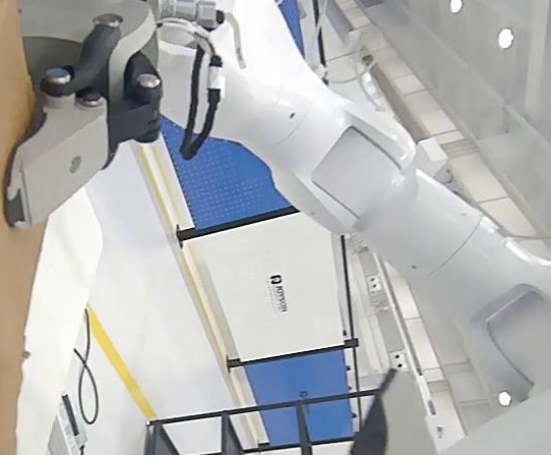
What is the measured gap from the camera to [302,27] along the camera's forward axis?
3044 mm

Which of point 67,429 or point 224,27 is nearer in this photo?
point 224,27

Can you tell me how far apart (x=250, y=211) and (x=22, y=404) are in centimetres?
310.4

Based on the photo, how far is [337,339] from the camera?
4037 millimetres

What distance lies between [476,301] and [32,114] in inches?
17.95

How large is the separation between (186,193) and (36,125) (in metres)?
3.320

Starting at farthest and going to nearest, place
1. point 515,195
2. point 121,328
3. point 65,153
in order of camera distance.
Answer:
point 515,195 > point 121,328 > point 65,153

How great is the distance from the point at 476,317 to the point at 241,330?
3.580 m

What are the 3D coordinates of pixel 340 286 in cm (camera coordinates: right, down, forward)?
(48.0, 44.2, 385.5)

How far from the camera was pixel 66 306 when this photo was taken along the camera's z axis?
0.529 meters

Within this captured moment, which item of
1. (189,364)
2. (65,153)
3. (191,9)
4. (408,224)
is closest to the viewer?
(65,153)

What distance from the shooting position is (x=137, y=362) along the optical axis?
2266mm

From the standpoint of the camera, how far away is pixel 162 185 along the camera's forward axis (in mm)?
3415

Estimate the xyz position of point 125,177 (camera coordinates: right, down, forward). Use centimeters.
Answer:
(-83.7, -29.7, 280.4)

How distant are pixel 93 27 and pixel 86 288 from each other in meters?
0.472

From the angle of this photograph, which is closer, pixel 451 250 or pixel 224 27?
pixel 224 27

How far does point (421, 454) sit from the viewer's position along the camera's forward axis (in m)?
0.098

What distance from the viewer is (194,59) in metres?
0.273

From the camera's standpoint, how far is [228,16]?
298 mm

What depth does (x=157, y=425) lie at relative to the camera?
2.172 meters

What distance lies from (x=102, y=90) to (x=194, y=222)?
3384 mm

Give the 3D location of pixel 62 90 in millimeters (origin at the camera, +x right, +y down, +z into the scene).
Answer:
(-66, -44, 156)

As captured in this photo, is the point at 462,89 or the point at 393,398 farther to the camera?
the point at 462,89
